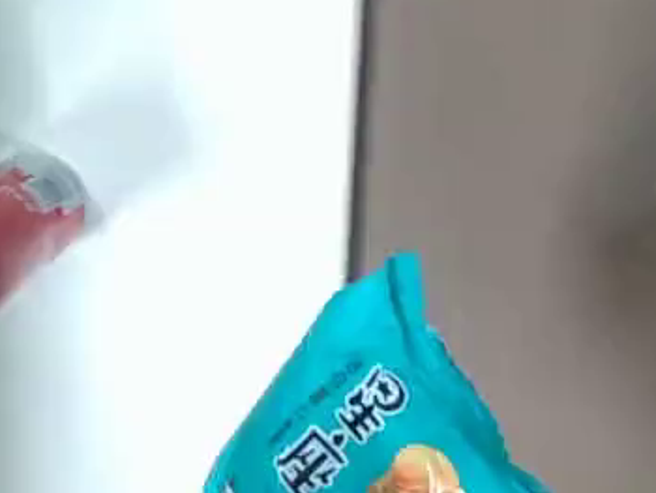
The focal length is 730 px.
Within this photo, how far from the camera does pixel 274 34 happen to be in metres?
0.355

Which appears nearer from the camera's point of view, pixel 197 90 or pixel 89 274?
pixel 197 90

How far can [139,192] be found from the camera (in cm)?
38.1

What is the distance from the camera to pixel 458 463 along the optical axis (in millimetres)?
127

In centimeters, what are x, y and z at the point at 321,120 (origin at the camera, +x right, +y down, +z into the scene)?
(-0.3, -6.2, 36.5)

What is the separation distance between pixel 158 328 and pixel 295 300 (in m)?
0.079

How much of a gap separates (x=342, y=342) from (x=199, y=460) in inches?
12.64

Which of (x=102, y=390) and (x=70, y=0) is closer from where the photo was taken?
(x=70, y=0)

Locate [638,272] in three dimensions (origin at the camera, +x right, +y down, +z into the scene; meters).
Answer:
(0.162, 0.014, 0.378)

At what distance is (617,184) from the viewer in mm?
366

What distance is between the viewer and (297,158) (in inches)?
14.62

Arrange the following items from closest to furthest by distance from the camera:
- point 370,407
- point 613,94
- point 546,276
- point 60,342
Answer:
point 370,407 < point 613,94 < point 546,276 < point 60,342

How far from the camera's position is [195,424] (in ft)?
1.377

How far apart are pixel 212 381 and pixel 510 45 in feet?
0.780

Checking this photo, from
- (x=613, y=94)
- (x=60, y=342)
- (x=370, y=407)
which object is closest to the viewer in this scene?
(x=370, y=407)

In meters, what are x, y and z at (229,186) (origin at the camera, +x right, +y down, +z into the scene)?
(-0.051, -0.030, 0.378)

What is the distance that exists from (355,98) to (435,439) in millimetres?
258

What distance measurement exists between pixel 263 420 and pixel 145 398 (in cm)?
29.9

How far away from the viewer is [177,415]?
0.419 metres

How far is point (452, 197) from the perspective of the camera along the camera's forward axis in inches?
14.68

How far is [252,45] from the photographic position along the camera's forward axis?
1.172ft

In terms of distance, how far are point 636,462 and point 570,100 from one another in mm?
210

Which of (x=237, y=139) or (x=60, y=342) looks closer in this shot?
(x=237, y=139)
